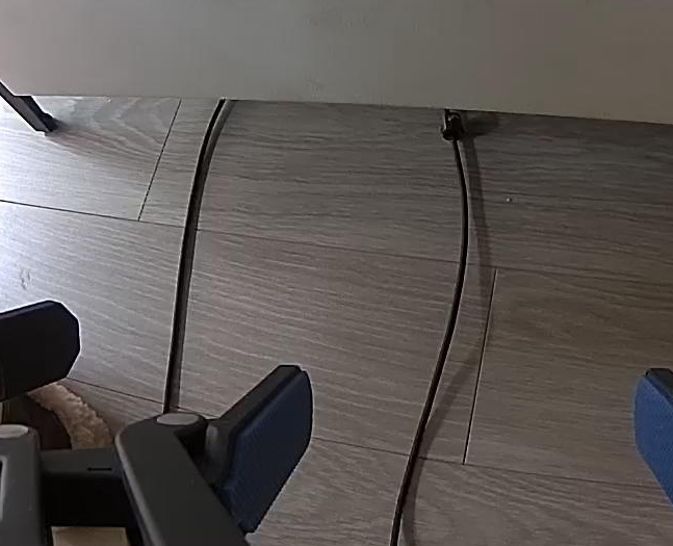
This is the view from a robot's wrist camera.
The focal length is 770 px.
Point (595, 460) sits 27.1 inches from the camera.
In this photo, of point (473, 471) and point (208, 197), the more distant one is point (208, 197).
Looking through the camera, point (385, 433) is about 29.7 inches away.
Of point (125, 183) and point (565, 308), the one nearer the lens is point (565, 308).
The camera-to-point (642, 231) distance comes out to 28.9 inches.
